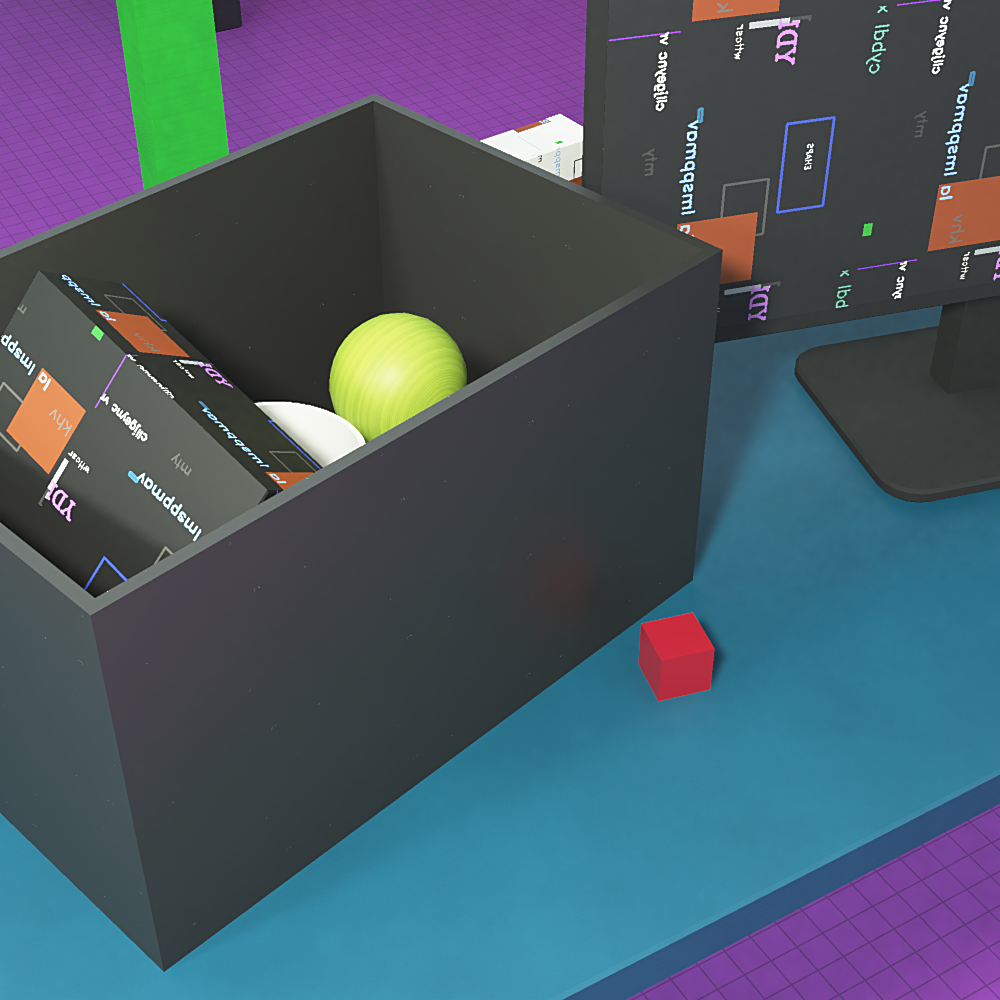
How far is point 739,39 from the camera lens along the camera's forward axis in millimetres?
900

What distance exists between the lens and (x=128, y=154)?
3.353 m

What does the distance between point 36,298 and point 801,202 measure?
1.468 feet

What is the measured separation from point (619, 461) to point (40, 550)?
0.292 metres

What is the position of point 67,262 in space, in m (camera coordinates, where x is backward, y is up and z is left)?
(-0.874, 0.123, 0.224)

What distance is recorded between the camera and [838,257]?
100.7cm

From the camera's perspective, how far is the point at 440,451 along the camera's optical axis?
75.0 centimetres

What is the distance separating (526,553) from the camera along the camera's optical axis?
0.840 metres

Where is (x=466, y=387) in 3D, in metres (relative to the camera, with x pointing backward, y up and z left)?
(-0.753, 0.050, 0.015)

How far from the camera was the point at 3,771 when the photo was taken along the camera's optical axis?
0.810 meters

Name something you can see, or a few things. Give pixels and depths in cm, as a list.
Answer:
- cube (675,656): 89.1 cm

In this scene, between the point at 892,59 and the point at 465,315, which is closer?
the point at 892,59

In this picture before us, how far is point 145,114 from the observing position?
2146 millimetres

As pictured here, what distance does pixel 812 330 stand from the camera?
1194mm

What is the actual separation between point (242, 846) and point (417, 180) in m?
0.412

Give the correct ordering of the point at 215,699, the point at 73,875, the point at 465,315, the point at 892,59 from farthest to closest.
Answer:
1. the point at 465,315
2. the point at 892,59
3. the point at 73,875
4. the point at 215,699

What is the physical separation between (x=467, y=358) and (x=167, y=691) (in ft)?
1.309

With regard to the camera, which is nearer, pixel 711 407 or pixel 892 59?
pixel 892 59
